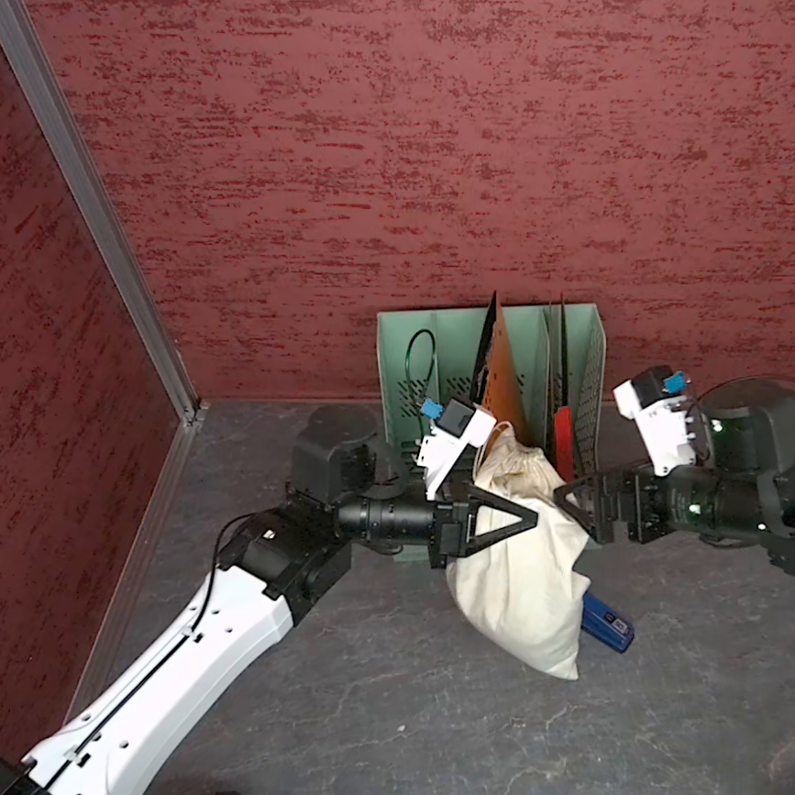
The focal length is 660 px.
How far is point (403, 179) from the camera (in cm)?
93.2
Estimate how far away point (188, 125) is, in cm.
87.6
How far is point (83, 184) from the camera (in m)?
0.92
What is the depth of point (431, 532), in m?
0.59
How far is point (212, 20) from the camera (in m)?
0.78
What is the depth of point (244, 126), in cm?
88.1
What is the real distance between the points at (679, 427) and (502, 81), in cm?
53.4
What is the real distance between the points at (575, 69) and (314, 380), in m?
0.67
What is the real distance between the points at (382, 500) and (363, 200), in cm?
56.5
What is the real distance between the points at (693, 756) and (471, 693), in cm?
29.4
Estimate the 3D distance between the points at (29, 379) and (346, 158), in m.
0.50
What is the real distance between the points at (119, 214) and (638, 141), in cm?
75.2
